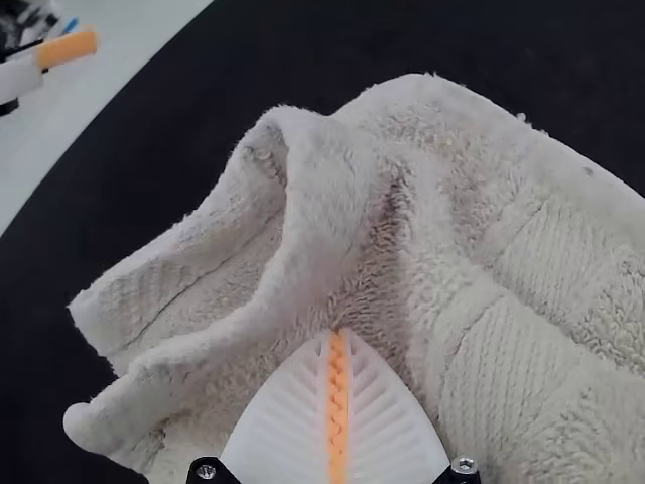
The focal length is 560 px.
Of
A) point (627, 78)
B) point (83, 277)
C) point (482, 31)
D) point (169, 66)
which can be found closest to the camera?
point (627, 78)

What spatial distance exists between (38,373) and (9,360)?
0.046 meters

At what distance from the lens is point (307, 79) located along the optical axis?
9.22 inches

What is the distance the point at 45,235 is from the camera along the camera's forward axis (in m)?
0.313

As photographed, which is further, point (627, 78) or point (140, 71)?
point (140, 71)

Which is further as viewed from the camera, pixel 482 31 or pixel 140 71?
pixel 140 71

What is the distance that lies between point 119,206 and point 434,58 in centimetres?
17.4

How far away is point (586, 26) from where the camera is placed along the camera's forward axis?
16.4 cm

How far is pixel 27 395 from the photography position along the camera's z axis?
0.232 m

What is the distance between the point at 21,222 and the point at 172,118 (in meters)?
0.167

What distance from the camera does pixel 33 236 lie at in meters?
0.326

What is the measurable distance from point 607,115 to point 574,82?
0.064ft

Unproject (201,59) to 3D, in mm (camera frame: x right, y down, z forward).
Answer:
(-79, -119, 315)

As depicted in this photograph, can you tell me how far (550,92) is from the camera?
0.523ft

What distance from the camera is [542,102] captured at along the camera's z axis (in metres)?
0.159

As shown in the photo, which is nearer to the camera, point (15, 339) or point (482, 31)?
point (482, 31)

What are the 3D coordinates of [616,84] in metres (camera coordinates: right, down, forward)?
(0.091, -0.054, 0.146)

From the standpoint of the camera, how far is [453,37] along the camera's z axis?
0.199 m

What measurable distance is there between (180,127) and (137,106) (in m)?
0.077

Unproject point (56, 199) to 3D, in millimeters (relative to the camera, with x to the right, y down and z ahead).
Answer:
(-184, -37, 332)

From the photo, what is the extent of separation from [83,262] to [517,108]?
8.64 inches

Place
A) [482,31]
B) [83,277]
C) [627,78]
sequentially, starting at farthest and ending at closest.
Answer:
1. [83,277]
2. [482,31]
3. [627,78]

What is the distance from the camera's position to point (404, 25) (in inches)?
8.65
